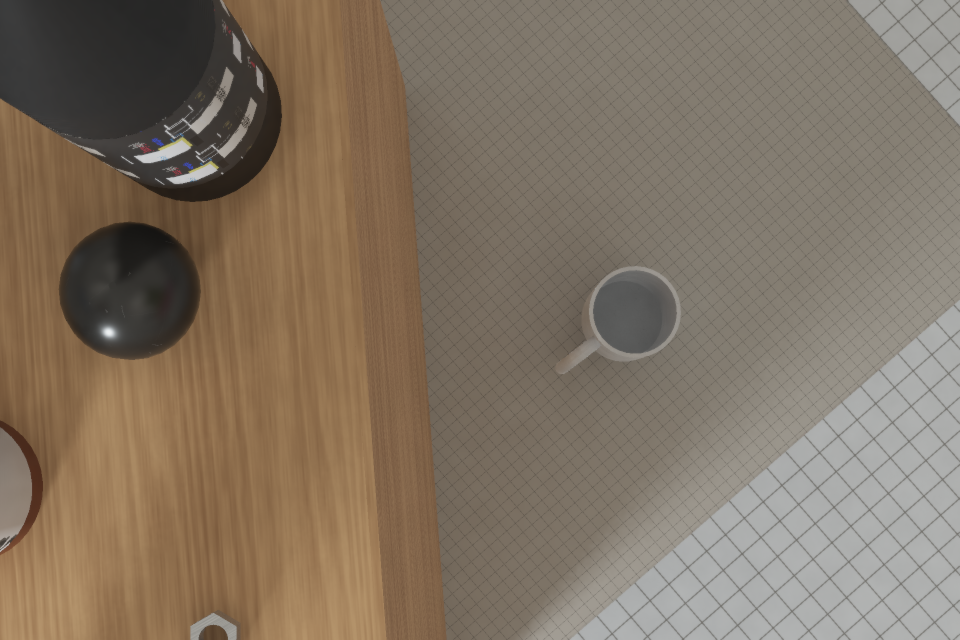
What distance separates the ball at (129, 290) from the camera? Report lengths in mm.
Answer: 572
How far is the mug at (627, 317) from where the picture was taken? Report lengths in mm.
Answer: 1169
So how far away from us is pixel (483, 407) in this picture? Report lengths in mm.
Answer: 1170
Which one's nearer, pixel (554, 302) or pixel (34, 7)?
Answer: pixel (34, 7)
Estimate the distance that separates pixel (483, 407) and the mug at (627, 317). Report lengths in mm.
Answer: 136
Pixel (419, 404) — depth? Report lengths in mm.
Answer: 1028
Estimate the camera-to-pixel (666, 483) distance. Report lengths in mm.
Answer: 1165
